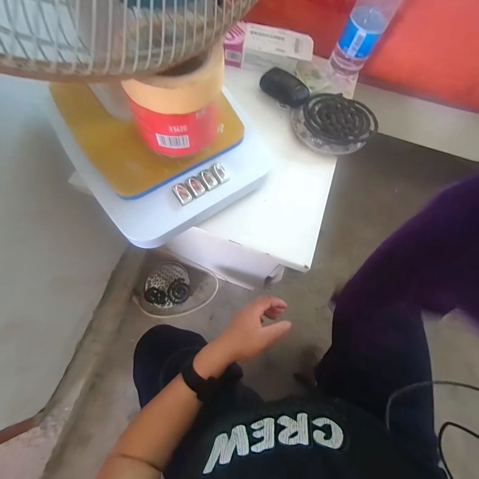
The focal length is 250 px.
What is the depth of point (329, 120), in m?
0.447
